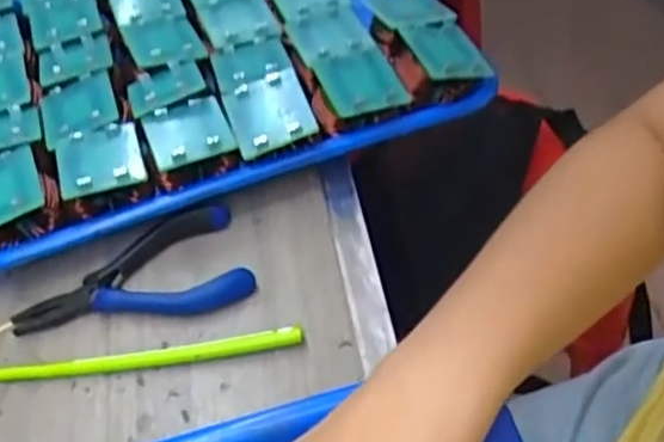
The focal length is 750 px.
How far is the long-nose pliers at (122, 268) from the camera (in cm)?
39.9
